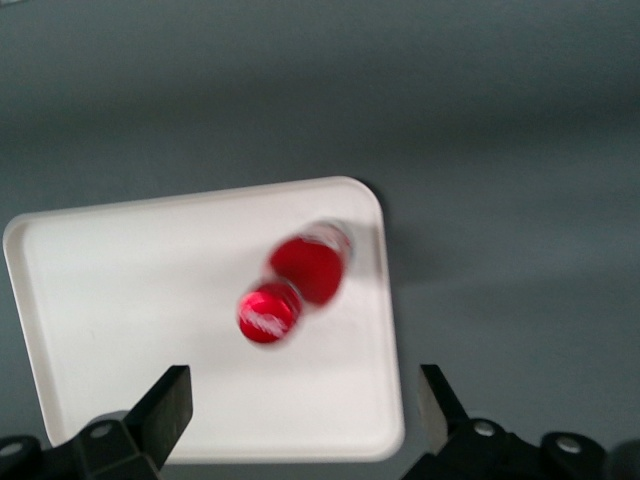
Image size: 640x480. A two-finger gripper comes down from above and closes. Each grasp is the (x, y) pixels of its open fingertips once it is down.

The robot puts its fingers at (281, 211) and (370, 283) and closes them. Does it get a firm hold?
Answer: No

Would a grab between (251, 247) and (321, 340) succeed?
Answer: Yes

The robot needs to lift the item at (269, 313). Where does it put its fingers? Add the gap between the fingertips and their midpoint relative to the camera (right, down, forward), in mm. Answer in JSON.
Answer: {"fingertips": [[244, 269], [317, 327]], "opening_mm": 49, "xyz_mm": [-23, 31, 203]}

